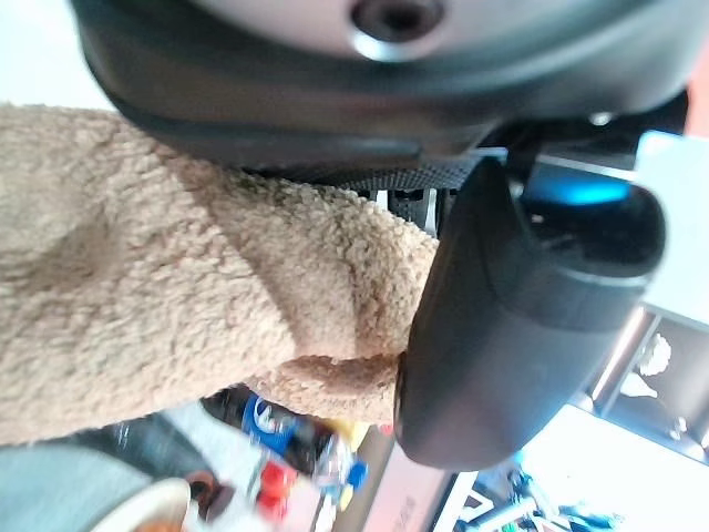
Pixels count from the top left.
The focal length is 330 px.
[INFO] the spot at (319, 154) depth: 2.5 in
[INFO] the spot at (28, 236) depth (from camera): 2.9 in
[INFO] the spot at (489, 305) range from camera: 2.4 in
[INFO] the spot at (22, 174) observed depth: 2.7 in
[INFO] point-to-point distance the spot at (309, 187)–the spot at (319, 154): 0.6 in
